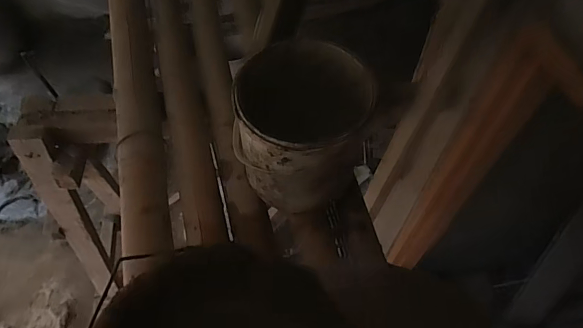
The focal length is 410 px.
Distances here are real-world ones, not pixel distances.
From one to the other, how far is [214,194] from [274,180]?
0.139 metres

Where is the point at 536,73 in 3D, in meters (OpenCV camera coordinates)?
(0.422, -0.156, 0.712)

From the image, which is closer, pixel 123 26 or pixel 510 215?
pixel 123 26

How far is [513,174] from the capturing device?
6.144 ft

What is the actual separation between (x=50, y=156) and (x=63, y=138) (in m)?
0.047

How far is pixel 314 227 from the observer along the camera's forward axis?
0.640 metres

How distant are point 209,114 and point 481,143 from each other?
1.900ft

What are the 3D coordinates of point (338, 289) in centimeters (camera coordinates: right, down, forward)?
(6.9, 18.7, 61.4)

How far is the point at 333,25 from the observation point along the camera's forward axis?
0.852 meters

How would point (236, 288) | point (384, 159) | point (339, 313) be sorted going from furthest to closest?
point (384, 159) → point (339, 313) → point (236, 288)

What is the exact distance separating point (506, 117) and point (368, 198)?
0.405 metres

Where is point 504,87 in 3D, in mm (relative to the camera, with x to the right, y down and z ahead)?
(396, -141, 768)

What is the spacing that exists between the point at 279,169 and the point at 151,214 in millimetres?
225

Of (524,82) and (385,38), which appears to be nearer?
(524,82)

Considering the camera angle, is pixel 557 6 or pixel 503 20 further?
pixel 503 20

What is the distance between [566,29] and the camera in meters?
0.608

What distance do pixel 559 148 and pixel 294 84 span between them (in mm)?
1507

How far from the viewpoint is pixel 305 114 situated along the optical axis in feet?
2.061

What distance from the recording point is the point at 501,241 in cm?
209.9

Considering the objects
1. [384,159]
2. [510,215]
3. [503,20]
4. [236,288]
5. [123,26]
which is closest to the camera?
[236,288]

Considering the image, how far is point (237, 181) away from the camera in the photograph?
0.677 metres

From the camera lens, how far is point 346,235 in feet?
2.129

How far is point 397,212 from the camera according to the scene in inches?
52.77
